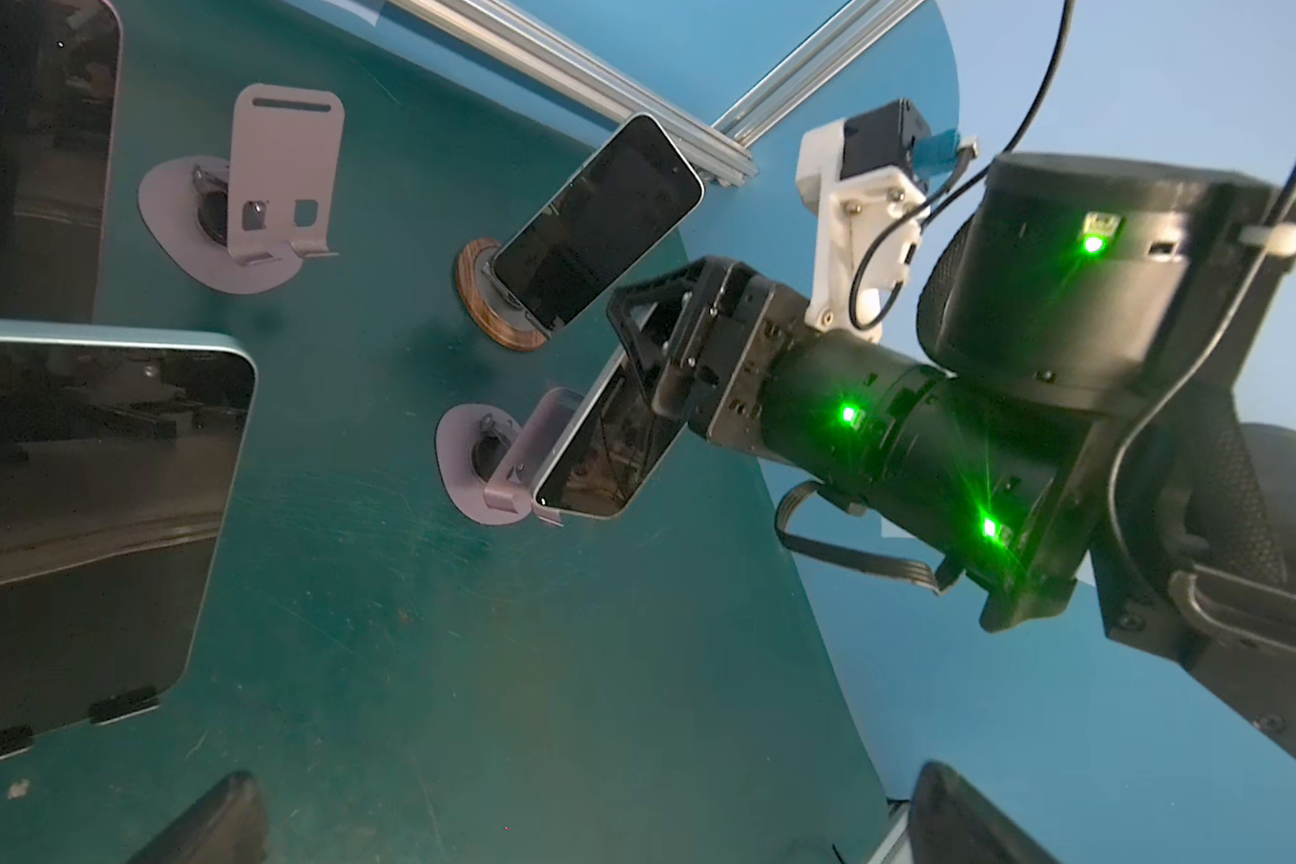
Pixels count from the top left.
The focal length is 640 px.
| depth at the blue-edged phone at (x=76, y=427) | 6.3 inches. |
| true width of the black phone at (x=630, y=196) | 2.6 inches. |
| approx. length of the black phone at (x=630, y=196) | 5.6 inches. |
